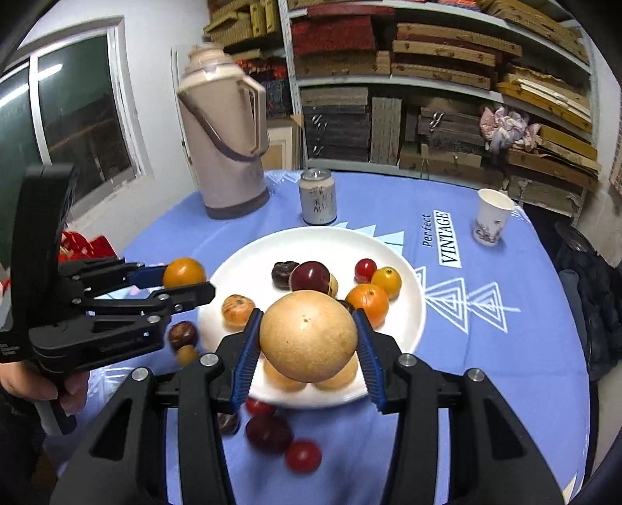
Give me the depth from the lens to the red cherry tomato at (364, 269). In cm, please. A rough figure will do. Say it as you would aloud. twenty-nine centimetres
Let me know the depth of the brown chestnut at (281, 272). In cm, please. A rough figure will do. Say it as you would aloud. thirty centimetres
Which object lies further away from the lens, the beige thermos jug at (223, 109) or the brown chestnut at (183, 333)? the beige thermos jug
